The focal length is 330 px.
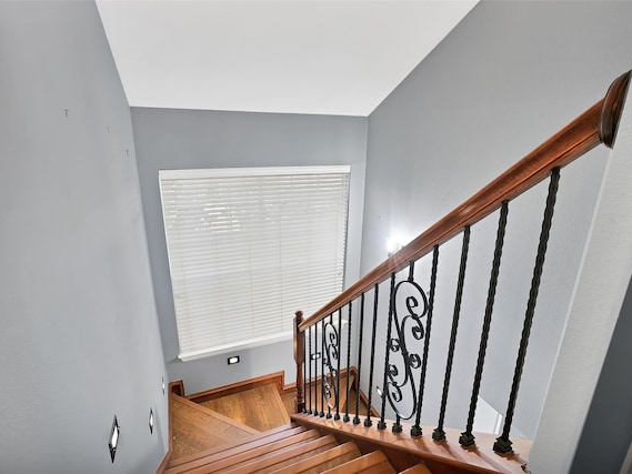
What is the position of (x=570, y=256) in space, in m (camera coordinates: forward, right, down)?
(1.66, 1.26, 0.10)

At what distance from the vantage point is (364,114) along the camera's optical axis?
3.52 metres

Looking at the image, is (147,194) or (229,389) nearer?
(147,194)

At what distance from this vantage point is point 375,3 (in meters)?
2.04

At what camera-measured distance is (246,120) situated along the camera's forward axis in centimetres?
314

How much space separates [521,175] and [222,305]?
3424 mm

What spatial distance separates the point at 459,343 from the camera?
243 cm

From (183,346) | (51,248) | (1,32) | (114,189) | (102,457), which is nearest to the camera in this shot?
(1,32)

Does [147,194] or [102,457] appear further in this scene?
[147,194]

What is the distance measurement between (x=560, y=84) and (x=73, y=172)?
7.42 feet

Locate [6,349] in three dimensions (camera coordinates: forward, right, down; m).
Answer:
(0.71, -0.69, 0.25)

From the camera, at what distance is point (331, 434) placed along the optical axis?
188cm

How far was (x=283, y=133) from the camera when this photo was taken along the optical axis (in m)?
3.31

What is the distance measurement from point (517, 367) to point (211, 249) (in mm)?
3019

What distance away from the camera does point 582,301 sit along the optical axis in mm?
609

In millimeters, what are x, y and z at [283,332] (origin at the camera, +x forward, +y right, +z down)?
(4068, -409, 1195)

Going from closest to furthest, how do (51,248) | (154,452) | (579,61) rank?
(51,248) < (579,61) < (154,452)

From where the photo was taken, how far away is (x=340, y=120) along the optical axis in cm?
350

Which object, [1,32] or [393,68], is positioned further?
[393,68]

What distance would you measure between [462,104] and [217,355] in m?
3.56

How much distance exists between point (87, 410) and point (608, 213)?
62.2 inches

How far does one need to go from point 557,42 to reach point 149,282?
132 inches

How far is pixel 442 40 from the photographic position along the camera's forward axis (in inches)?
95.7
